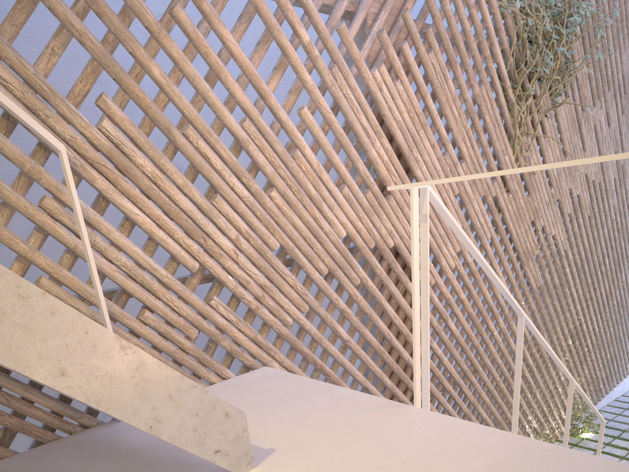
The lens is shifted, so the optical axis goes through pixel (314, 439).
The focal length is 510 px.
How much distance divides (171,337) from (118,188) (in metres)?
0.38

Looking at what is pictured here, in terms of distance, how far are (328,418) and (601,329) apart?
156 inches

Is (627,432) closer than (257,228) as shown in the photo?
No

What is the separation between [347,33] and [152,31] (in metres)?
0.72

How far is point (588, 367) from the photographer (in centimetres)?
425

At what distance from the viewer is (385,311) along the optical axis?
2.11 m

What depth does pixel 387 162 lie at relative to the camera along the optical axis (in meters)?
1.89

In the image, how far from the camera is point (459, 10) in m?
2.01

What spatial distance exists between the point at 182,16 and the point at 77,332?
3.41ft

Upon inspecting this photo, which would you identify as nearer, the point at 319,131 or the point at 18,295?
the point at 18,295

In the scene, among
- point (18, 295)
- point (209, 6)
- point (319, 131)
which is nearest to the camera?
point (18, 295)

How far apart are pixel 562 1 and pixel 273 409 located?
9.01 ft

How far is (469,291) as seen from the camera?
256 centimetres

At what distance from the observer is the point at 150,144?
1.26m

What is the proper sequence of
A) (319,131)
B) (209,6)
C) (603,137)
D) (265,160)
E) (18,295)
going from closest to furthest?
(18,295) < (209,6) < (265,160) < (319,131) < (603,137)

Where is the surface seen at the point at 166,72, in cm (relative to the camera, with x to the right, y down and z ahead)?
(-80, -199, 274)

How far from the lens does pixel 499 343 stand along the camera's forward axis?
9.57 ft

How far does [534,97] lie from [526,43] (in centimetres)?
33

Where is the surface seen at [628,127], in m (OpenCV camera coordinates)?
(2.24, -2.23, 3.62)

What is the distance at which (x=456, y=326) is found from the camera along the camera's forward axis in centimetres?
265

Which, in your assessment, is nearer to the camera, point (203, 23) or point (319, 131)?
point (203, 23)

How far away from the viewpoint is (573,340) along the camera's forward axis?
3.85m

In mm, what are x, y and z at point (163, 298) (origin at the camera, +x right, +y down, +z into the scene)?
(-412, -382, 1375)
